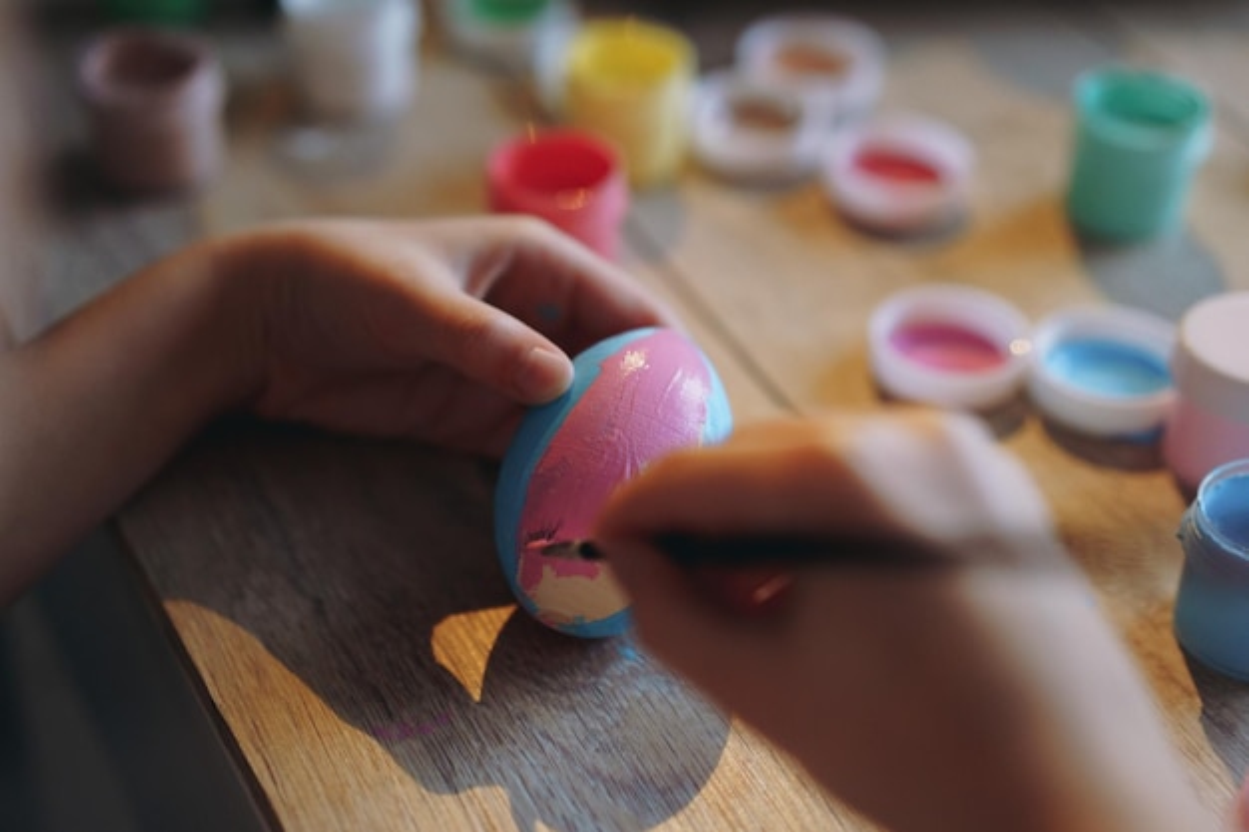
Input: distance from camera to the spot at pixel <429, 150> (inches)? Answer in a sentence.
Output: Looking through the camera, the spot at pixel <429, 150> is about 22.9 inches away.
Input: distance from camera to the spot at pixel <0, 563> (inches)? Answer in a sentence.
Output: Looking through the camera, the spot at pixel <0, 563> is about 17.4 inches away.
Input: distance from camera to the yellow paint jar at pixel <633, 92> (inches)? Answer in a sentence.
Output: Looking through the camera, the yellow paint jar at pixel <633, 92> is about 21.9 inches away.
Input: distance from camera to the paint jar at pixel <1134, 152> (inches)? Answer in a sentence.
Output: Looking through the camera, the paint jar at pixel <1134, 152> is about 21.0 inches away.
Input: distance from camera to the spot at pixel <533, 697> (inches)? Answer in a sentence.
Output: Looking through the camera, the spot at pixel <533, 697> is about 16.9 inches away.
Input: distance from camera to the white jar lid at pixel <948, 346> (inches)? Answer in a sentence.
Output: Looking through the camera, the white jar lid at pixel <948, 346> is about 20.3 inches away.
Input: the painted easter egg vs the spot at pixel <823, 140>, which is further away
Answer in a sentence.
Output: Between the painted easter egg and the spot at pixel <823, 140>, the greater distance from the camera belongs to the spot at pixel <823, 140>.
